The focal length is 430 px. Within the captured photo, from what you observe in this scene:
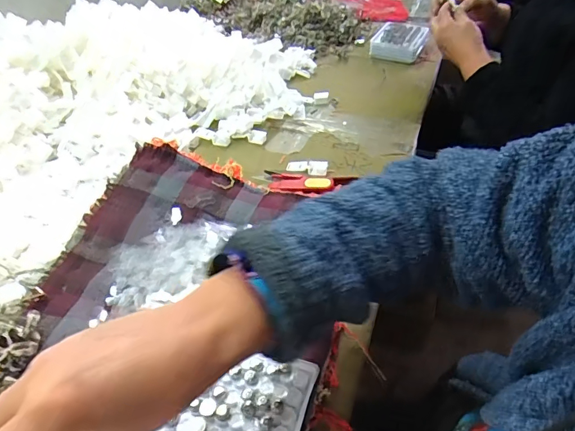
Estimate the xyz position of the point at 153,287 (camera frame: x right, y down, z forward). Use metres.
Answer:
(-0.131, 0.071, 0.430)

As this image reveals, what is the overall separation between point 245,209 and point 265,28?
2.150 ft

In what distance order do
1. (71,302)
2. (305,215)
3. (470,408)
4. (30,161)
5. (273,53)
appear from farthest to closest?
(273,53)
(30,161)
(470,408)
(71,302)
(305,215)

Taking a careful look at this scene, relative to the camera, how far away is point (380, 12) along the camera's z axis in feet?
3.733

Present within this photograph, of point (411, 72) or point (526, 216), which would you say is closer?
point (526, 216)

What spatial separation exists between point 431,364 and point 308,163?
30.37 inches

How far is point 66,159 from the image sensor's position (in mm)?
617

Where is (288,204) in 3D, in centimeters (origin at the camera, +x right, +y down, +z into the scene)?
(0.2, -1.3, 51.8)

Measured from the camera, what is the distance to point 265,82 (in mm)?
752

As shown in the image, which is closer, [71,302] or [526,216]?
[526,216]

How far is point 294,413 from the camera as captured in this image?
331 mm

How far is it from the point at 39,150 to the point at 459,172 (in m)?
0.554

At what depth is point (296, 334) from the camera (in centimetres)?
25.3

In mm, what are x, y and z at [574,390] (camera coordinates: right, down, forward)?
(142, 87, 212)

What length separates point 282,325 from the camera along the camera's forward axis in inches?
9.81

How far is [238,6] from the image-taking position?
1.045 m

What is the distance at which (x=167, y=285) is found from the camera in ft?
1.411

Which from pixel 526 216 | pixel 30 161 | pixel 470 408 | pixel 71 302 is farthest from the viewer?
pixel 30 161

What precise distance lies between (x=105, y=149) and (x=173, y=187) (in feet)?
0.601

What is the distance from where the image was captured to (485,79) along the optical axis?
693 millimetres

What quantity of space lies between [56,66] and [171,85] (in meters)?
0.170

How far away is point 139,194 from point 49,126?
261 millimetres

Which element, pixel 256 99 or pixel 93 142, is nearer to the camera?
pixel 93 142
